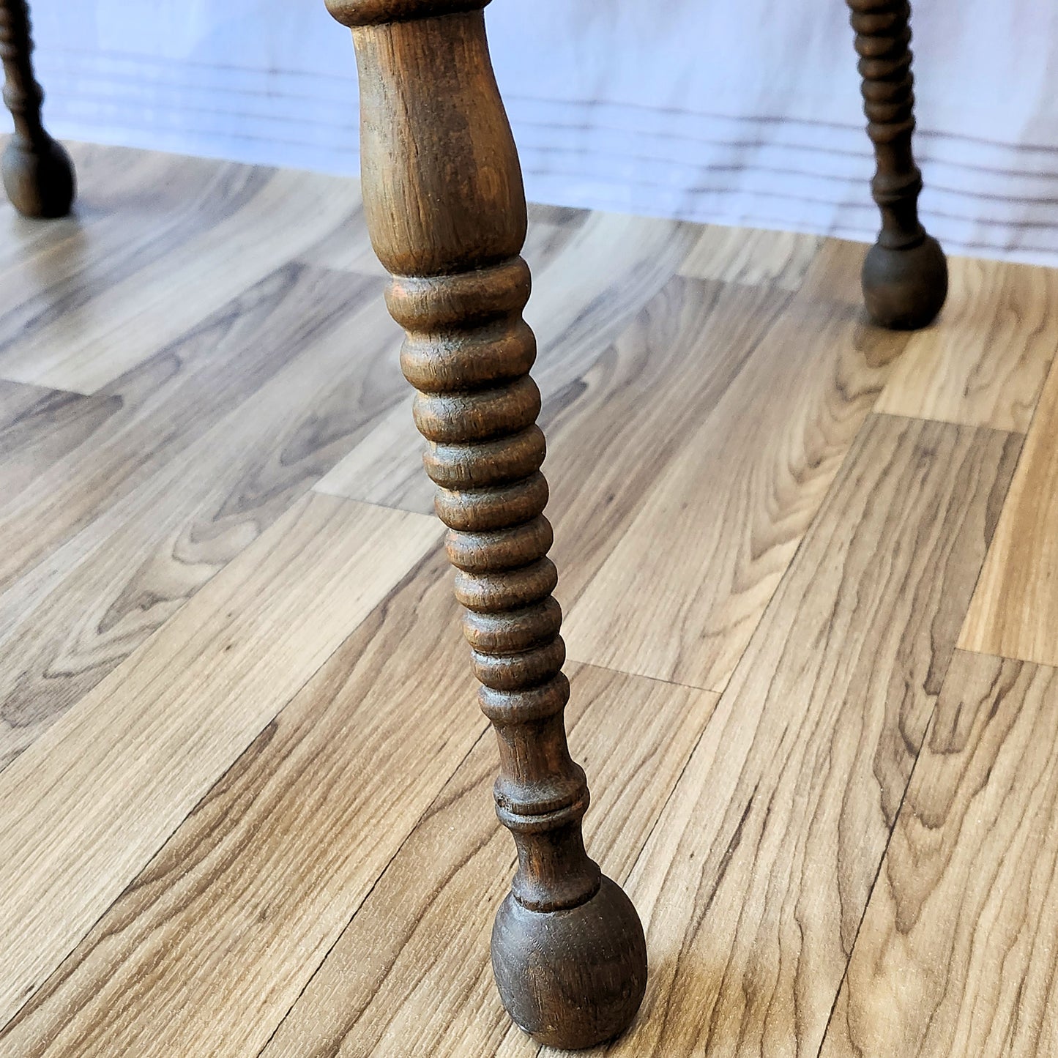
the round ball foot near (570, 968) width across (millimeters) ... 51
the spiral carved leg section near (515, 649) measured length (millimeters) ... 244
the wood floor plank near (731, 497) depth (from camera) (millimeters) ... 996
